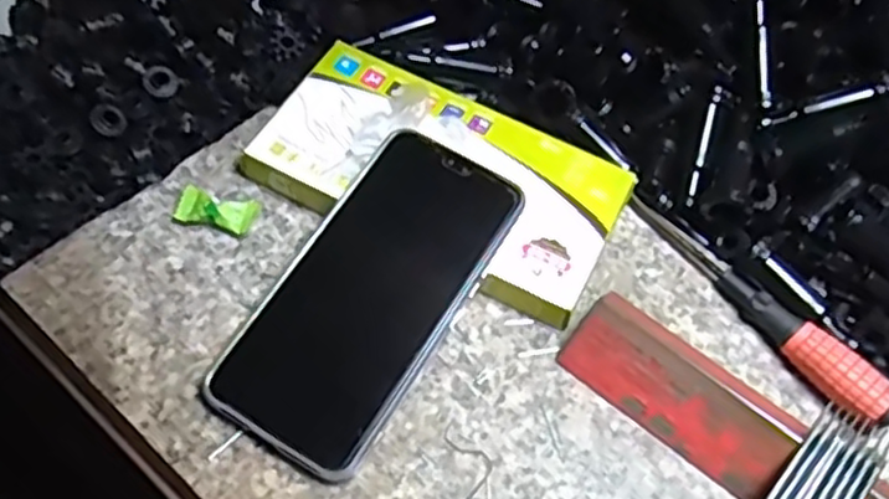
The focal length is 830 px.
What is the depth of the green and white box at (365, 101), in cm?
41.0
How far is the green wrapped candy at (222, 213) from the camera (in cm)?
40.0
